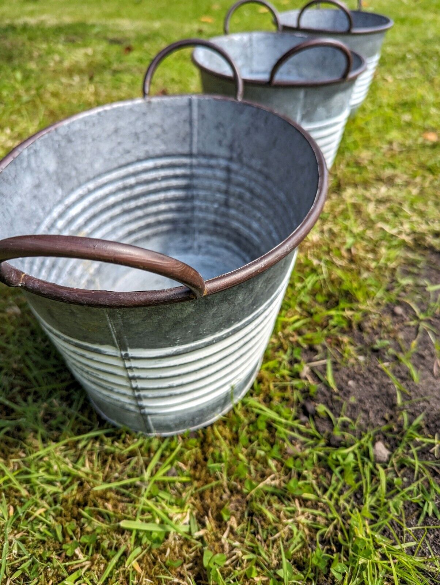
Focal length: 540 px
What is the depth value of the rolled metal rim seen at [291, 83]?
Roughly 31.9in.
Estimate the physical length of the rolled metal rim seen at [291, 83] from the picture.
Roughly 10.2in.
